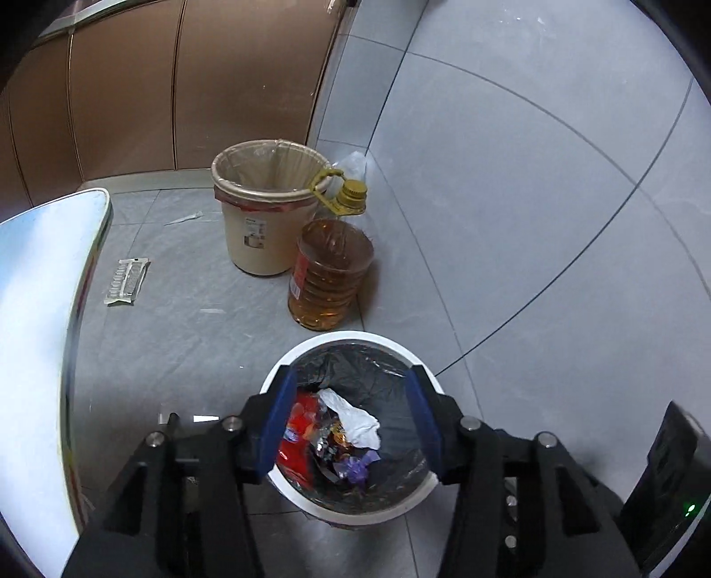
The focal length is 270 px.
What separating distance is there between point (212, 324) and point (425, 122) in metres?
0.622

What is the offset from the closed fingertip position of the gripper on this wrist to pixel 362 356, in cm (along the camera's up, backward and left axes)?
(-4.7, -25.2, -1.5)

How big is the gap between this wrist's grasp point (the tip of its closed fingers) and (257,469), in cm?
7.3

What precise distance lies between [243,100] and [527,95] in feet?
2.473

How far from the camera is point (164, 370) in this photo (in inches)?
18.87

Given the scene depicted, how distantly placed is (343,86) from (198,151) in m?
0.524

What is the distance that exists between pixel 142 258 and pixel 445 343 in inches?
31.02

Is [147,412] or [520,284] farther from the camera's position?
[147,412]

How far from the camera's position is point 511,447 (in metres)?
0.069

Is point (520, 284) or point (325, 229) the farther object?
point (325, 229)

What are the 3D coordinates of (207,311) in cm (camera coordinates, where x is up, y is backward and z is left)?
(-2.9, -59.2, 34.9)

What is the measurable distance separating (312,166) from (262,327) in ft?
1.341

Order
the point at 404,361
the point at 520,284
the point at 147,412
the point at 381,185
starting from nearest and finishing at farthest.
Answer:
the point at 520,284
the point at 404,361
the point at 147,412
the point at 381,185

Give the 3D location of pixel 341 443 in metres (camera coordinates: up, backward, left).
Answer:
(-0.227, -0.388, 0.018)

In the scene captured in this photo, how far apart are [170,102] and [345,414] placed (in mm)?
960

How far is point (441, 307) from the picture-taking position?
394mm

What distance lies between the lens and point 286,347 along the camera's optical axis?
0.601 m

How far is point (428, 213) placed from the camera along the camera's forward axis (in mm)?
422

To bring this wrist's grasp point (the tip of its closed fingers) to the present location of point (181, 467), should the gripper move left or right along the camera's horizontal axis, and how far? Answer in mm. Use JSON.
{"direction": "left", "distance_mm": 55}

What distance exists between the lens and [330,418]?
1.387 feet

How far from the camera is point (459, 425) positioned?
7.7 cm

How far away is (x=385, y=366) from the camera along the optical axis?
0.386m

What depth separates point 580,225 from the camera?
7.02 inches

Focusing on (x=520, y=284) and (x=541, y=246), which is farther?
(x=520, y=284)

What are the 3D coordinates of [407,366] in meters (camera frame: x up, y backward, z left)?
(-0.093, -0.368, -0.077)

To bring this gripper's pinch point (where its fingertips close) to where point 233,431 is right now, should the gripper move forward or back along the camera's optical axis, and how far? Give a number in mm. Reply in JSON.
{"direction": "back", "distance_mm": 58}

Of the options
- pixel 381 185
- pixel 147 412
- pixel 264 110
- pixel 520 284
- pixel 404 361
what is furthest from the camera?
pixel 264 110
